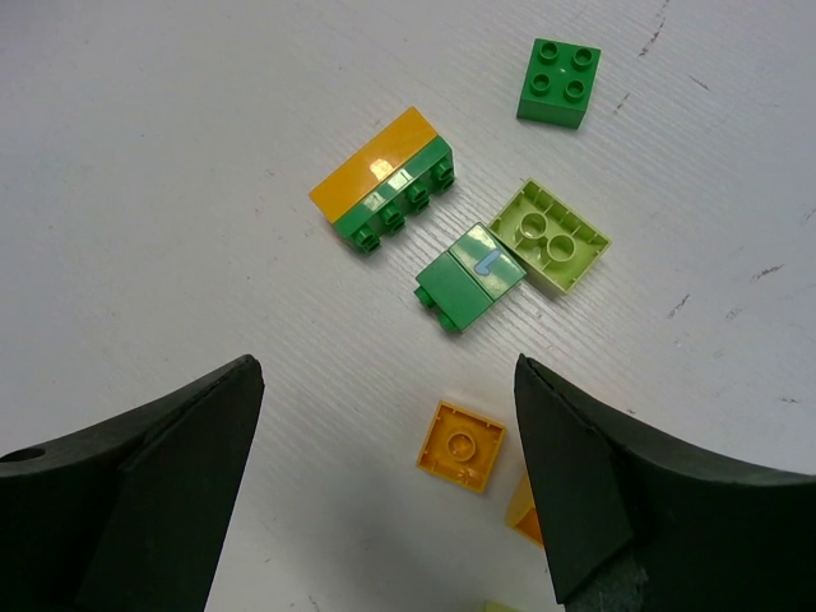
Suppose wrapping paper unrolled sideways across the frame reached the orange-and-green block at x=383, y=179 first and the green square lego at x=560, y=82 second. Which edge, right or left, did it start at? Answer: Left
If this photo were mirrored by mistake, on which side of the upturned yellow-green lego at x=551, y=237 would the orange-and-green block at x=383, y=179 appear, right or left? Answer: Right
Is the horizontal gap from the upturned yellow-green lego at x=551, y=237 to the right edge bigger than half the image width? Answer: No
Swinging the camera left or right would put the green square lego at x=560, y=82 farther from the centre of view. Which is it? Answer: Left
